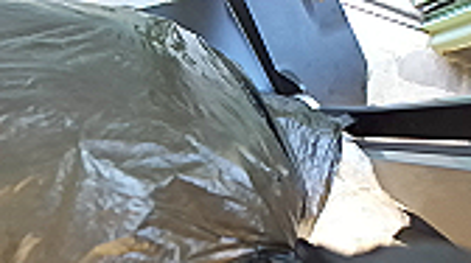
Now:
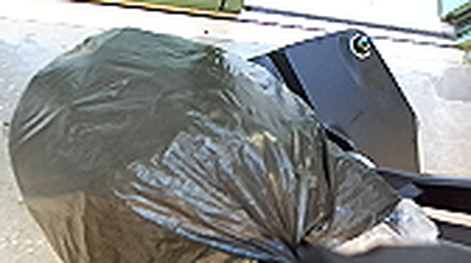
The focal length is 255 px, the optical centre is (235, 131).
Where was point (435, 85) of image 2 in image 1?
[397, 65]
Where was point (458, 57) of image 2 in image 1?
[422, 40]
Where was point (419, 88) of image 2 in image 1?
[381, 65]
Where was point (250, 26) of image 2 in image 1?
out of view
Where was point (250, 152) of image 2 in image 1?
out of view
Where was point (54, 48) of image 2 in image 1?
out of view
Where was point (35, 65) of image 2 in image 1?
out of view
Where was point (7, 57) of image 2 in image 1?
out of view
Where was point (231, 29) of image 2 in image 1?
out of view
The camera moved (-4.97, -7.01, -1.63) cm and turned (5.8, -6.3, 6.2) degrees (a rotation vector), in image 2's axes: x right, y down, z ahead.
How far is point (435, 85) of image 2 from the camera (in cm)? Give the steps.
Same point in image 1: (397, 65)
Lens distortion: small
With the camera's turn undone = (397, 65) rotated by (-5.8, 6.3, -6.2) degrees = (427, 68)
Disparity in y = 68 - 85 = -17 px
Pixels from centre = 68 - 131 = -63 px
Depth = (focal length * move down - pixels from centre * move ahead) / disparity = (255 * (-7.01) - (-63) * (-1.63)) / (-17) = (-1787.55 - 102.69) / (-17) = -1890.24 / (-17) = 111.2 cm
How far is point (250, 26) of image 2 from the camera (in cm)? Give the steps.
Same point in image 1: out of view, so can't triangulate
Depth by eye ~ 81.2 cm
